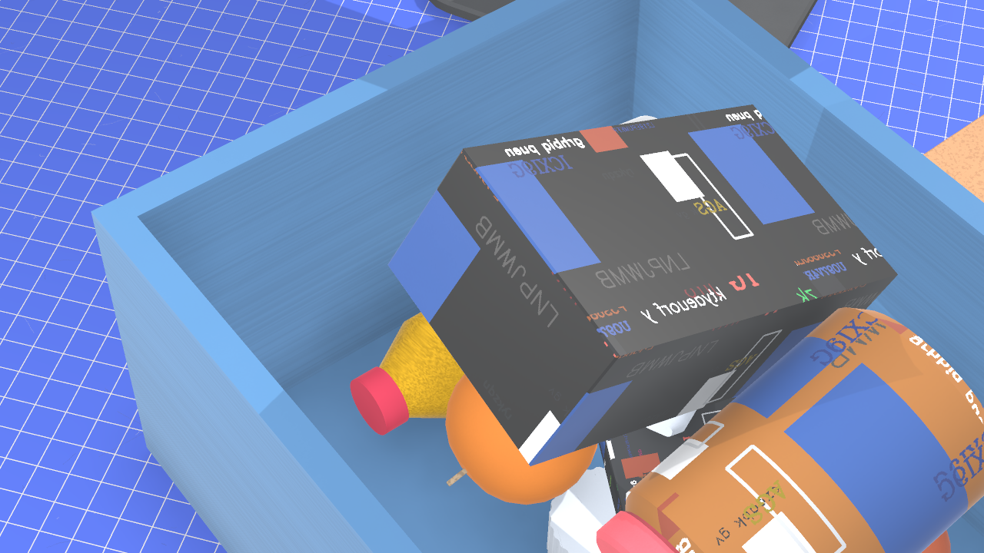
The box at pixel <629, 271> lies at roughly 24.5 inches from the camera.
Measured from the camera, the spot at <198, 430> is 29.5 inches away.
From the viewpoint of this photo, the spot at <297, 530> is 27.3 inches away.
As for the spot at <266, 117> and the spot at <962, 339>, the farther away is the spot at <266, 117>.
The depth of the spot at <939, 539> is 30.1 inches.
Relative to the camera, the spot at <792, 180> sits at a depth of 28.3 inches.
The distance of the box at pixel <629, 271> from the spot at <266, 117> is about 16.9 inches.
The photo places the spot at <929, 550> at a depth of 29.9 inches.
